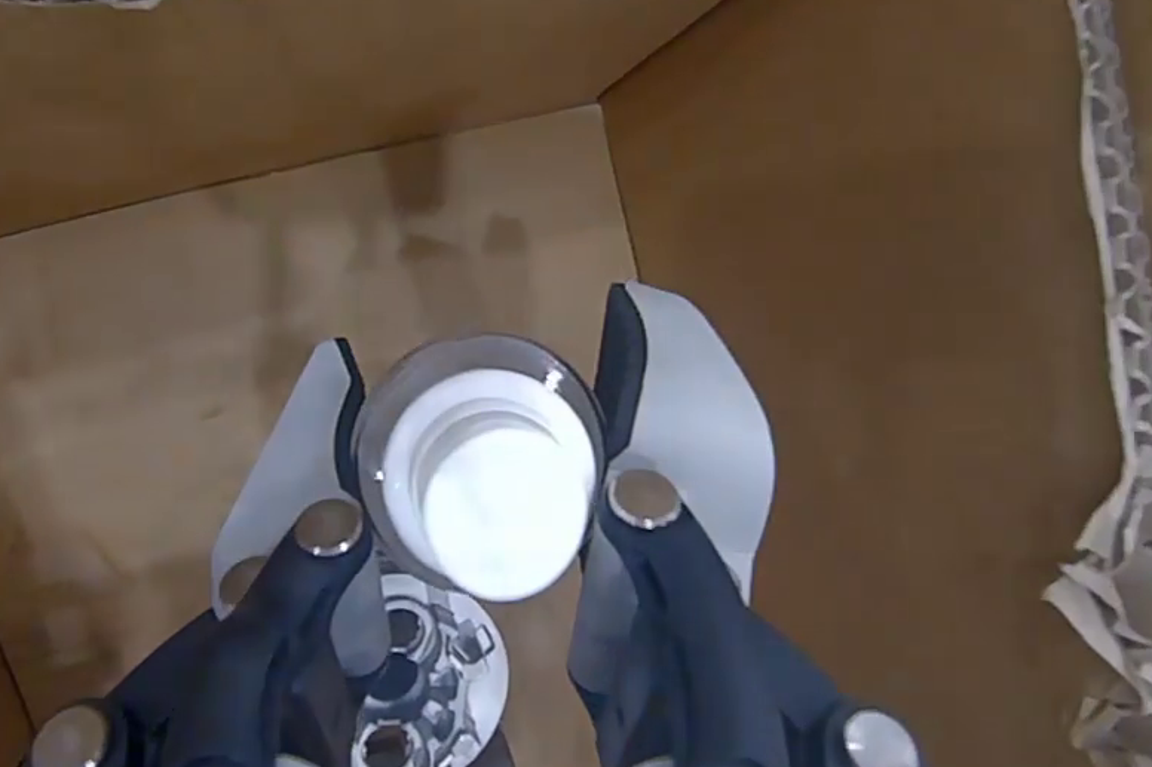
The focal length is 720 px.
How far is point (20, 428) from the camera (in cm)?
20.2
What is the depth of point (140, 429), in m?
0.209
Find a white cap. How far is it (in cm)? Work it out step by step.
Pixel: (486, 462)
Opposite edges: (402, 414), (580, 543)
Apparent size = sqrt((580 - 402)^2 + (543 - 414)^2) = 220 px
Actual size: about 2.7 cm
Depth = focal length * actual size / apparent size = 720 * 2.7 / 220 = 8.8 cm
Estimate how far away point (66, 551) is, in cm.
20.6
